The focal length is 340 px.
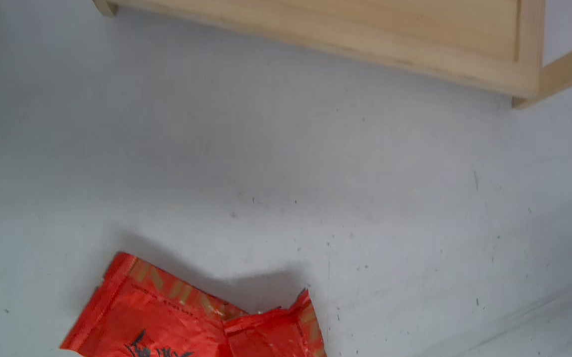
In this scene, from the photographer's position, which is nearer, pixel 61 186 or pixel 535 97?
pixel 61 186

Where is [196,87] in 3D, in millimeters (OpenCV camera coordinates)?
(-57, -54, 226)

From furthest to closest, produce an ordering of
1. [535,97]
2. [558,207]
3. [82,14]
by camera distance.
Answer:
[558,207] → [535,97] → [82,14]

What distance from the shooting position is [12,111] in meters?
0.205

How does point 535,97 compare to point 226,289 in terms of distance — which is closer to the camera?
point 226,289

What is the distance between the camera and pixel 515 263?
0.249 m

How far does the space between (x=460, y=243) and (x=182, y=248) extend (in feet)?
0.646

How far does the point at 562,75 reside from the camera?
0.738ft

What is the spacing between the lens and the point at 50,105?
0.209m

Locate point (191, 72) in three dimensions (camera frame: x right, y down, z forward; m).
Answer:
(-0.060, -0.063, 0.227)

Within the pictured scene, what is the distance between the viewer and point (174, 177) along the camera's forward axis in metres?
0.216

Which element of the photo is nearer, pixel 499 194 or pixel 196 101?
pixel 196 101

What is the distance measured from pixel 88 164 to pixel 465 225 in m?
0.259

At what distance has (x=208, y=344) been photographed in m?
0.186

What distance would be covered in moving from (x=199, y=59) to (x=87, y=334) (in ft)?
0.545

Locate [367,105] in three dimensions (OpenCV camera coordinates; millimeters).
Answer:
(59, -48, 246)

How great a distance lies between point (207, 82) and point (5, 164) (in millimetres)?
125

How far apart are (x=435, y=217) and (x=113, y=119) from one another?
0.739ft

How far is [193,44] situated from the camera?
0.754 feet

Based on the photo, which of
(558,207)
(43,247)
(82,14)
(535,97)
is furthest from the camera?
(558,207)

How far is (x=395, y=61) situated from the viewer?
0.228 m

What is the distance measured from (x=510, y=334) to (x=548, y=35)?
0.227 metres

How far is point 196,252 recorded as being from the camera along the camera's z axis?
8.32 inches
